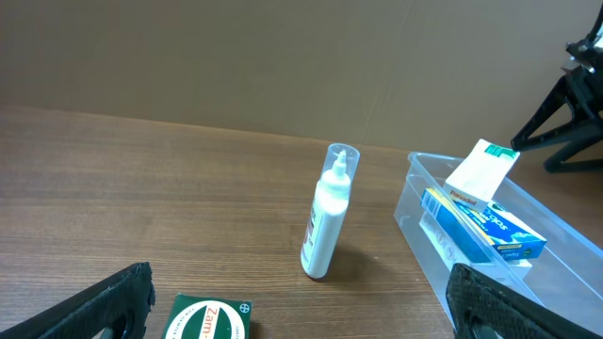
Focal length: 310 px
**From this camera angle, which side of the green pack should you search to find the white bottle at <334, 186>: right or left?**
right

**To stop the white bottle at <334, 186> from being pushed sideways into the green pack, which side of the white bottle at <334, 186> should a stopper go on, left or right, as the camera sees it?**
left

